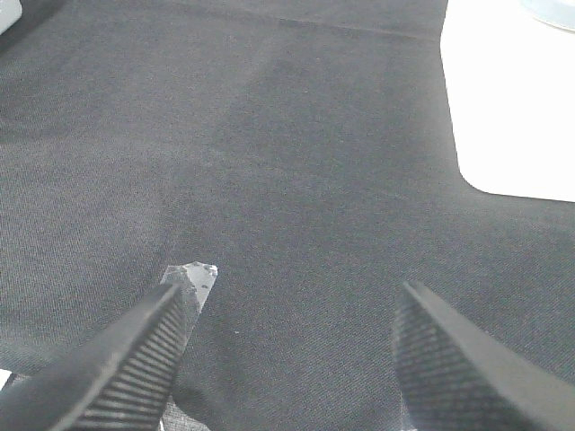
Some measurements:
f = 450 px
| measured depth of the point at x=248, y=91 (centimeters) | 54.2 |
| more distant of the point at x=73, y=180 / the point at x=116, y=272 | point at x=73, y=180 |
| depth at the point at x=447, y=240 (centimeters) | 42.3 |
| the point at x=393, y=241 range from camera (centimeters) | 42.0 |
